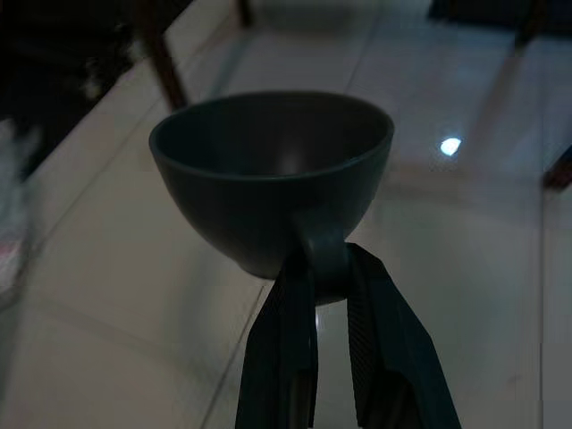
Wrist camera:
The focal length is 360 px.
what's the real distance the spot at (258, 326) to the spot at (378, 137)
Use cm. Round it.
9

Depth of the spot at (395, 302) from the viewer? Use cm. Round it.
8

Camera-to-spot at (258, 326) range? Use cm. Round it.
8

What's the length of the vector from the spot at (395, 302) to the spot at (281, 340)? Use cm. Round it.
3

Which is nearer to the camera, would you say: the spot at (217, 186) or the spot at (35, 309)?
spot at (217, 186)

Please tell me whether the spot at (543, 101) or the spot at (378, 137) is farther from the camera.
spot at (543, 101)

